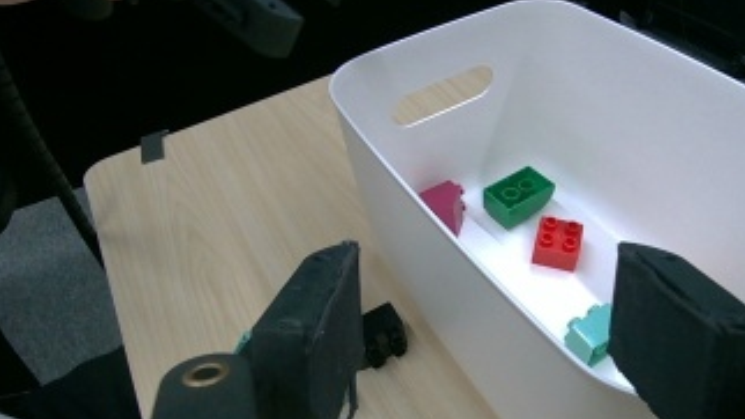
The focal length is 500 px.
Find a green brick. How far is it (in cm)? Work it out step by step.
Pixel: (517, 195)
Endpoints: (489, 212), (549, 182)
Apparent span = sqrt((549 - 489)^2 + (212 - 182)^2) = 67 px
True span: about 5.3 cm
Depth = focal length * true span / apparent span = 500 * 5.3 / 67 = 39.6 cm
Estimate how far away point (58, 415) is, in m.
0.382
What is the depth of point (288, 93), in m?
0.553
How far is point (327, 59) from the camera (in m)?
1.044
